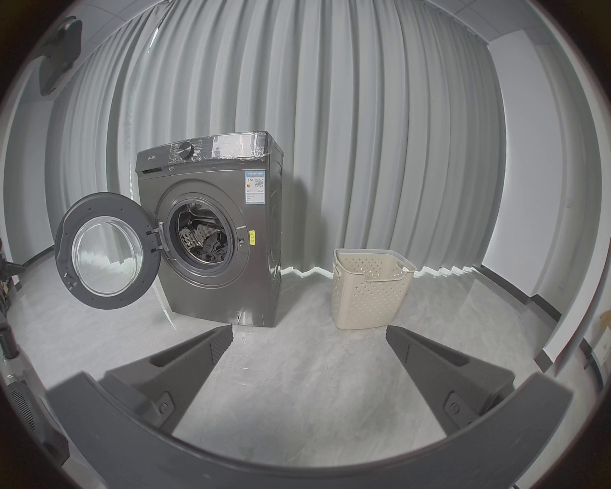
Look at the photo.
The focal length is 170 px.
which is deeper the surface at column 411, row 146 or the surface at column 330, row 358 surface at column 411, row 146
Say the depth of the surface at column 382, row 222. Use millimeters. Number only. 1162
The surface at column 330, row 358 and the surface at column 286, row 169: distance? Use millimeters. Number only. 1078
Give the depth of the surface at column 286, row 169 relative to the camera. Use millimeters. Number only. 1013
